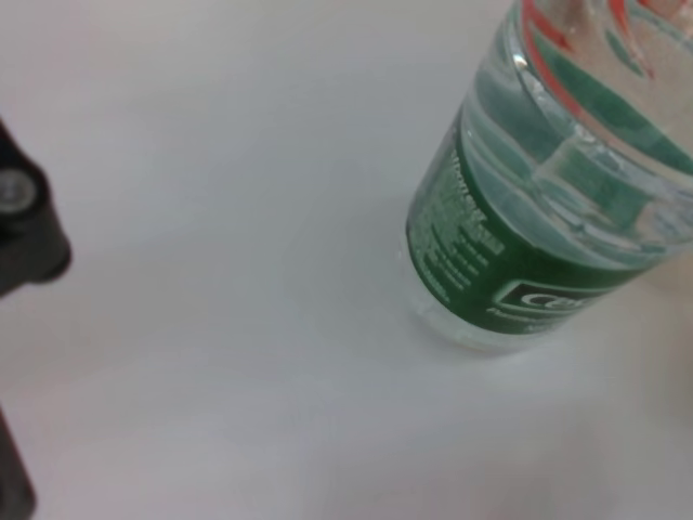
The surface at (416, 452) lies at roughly 19.7cm from the camera.
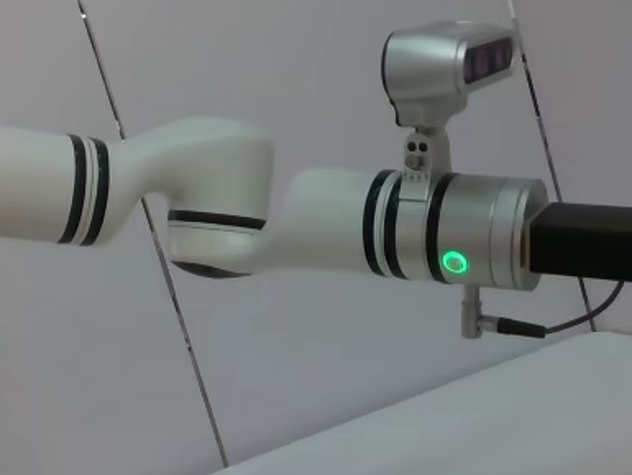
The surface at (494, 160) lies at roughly 98.3cm from the camera.
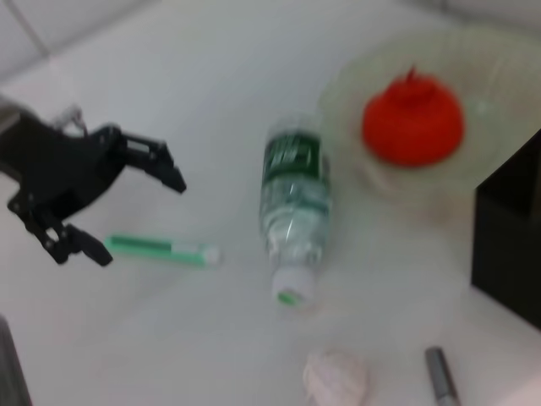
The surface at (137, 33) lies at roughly 77.6cm from the camera.
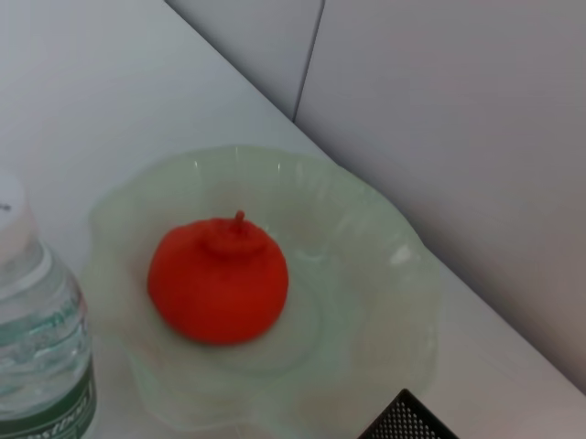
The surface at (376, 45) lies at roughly 43.3cm from the camera.
